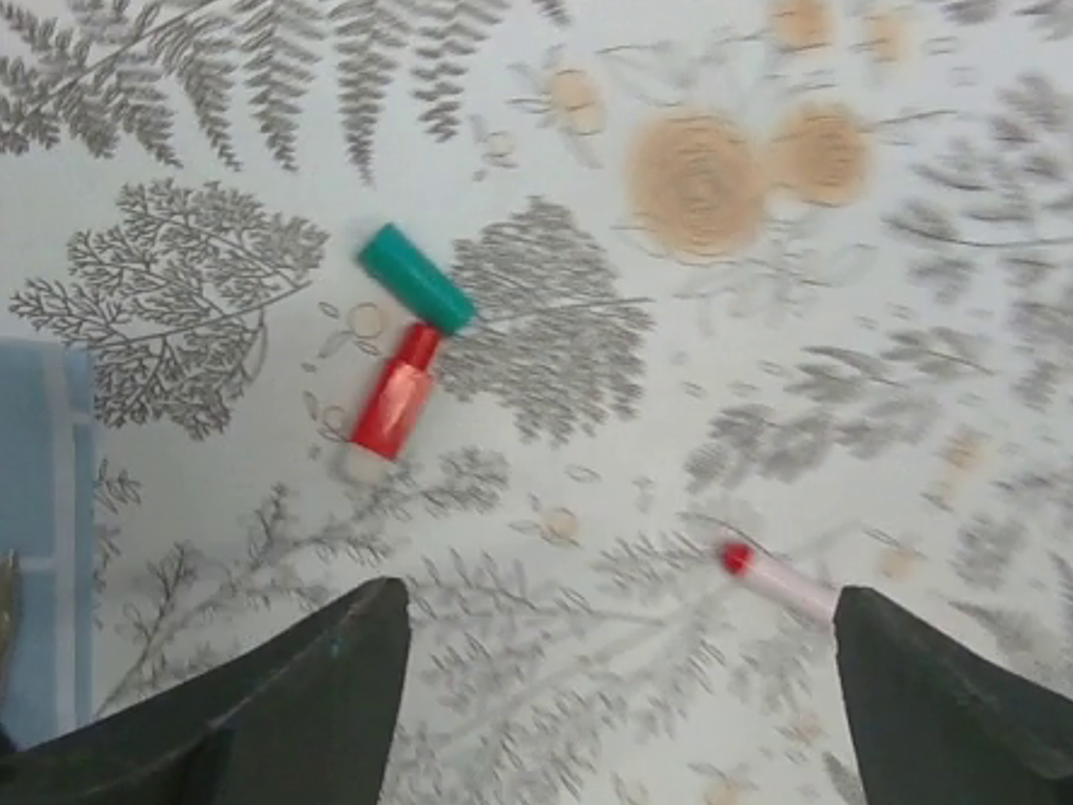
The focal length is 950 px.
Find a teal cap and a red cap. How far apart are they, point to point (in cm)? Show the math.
Teal cap: pixel (392, 262), depth ~ 23.0 cm
Red cap: pixel (419, 346), depth ~ 23.4 cm
Gap across the image ~ 2.1 cm
Depth gap = 23.4 - 23.0 = 0.4 cm
Distance = sqrt(gap across the image**2 + depth gap**2) = sqrt(2.1**2 + 0.4**2) = 2.1 cm
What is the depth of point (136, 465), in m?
0.223
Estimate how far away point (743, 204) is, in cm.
26.8
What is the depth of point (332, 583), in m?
0.240
